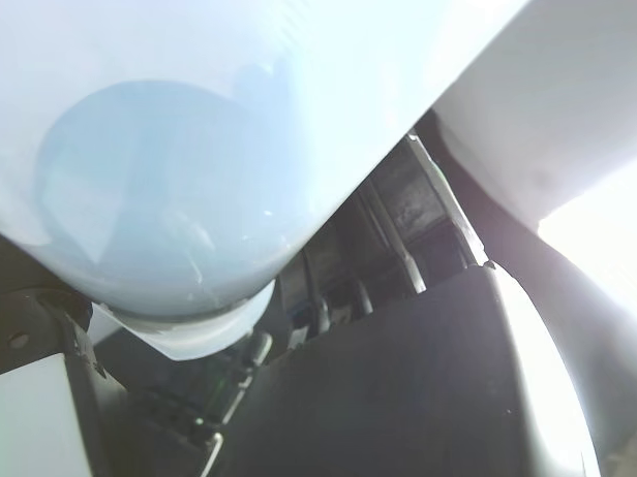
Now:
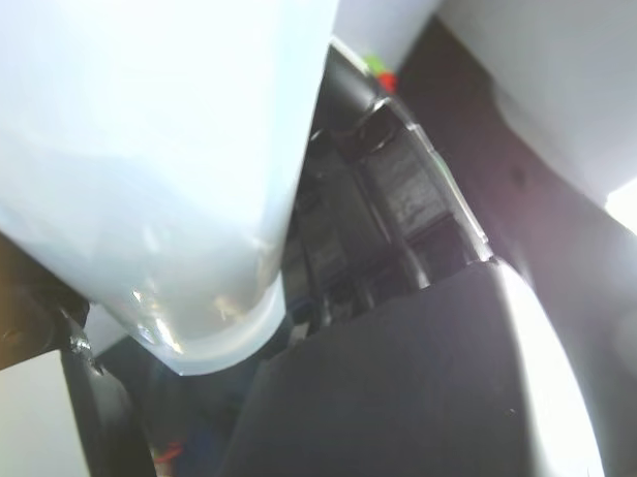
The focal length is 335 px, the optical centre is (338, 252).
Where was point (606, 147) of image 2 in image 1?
[534, 177]
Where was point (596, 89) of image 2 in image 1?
[522, 126]
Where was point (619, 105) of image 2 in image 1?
[543, 141]
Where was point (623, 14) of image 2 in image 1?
[541, 63]
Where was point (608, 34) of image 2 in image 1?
[530, 79]
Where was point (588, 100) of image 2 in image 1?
[517, 136]
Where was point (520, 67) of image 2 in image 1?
[458, 105]
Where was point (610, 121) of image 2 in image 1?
[536, 154]
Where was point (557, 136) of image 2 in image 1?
[492, 167]
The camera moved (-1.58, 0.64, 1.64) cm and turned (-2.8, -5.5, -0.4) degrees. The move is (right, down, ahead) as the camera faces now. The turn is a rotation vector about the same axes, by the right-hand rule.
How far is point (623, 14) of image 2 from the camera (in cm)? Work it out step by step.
In image 1: (541, 63)
Lens distortion: too large to triangulate
Estimated depth: about 29.3 cm
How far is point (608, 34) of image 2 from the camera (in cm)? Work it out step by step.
In image 1: (530, 79)
Lens distortion: too large to triangulate
Estimated depth: about 30.7 cm
